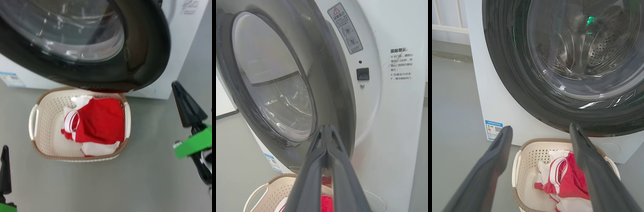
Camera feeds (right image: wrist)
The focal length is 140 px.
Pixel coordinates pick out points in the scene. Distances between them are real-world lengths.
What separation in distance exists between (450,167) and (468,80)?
57.8 centimetres

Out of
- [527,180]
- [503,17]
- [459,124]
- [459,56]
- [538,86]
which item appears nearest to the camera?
[503,17]

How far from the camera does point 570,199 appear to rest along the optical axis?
391 millimetres

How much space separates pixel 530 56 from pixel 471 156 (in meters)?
0.431

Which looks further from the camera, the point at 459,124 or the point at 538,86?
the point at 459,124

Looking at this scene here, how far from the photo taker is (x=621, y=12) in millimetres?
280

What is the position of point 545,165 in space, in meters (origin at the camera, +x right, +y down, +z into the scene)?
(0.027, 0.204, 0.498)

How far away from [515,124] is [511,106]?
0.273 feet

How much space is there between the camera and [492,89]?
1.421 feet

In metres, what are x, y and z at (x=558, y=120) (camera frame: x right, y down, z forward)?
(0.061, 0.042, 0.412)

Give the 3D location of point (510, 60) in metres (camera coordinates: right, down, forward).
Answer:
(-0.064, -0.109, 0.343)

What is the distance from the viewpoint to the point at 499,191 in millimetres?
462

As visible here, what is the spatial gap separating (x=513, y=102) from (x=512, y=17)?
0.230 meters

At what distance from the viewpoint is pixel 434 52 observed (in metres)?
1.042

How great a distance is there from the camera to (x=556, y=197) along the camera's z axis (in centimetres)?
42.0

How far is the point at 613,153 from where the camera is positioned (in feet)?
1.734

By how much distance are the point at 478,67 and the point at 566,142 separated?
0.355m

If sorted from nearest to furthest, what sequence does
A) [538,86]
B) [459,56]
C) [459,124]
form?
[538,86]
[459,124]
[459,56]

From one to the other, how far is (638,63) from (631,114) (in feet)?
0.417

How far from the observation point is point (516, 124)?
510 millimetres

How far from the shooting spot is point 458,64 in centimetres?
106.8

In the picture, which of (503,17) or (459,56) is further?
(459,56)

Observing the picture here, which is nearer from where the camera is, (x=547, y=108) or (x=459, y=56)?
(x=547, y=108)
